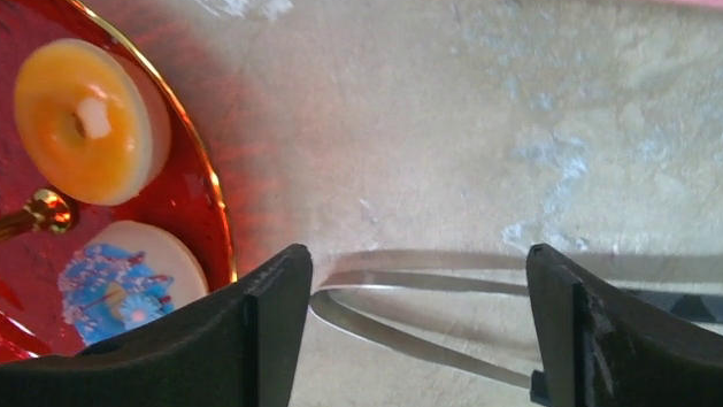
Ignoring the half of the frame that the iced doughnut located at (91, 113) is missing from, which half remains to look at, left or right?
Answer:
Left
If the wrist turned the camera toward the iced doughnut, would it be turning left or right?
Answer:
Left
